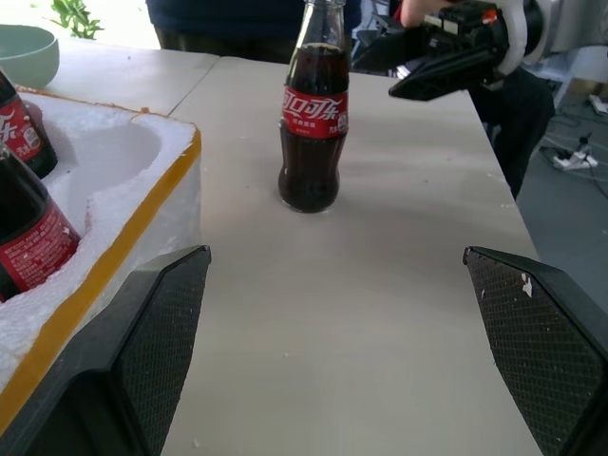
Identify the one closer to the camera: the surface at (492, 295) or the surface at (339, 90). -> the surface at (492, 295)
Camera distance of the surface at (164, 333)? I need it in inches. Roughly is fine. Say it as you would aloud. -> three inches
More than 12 inches between the camera and the surface at (36, 128)? -> nope
Which has more distance from the camera: the surface at (36, 209) or the surface at (176, 138)? -> the surface at (176, 138)
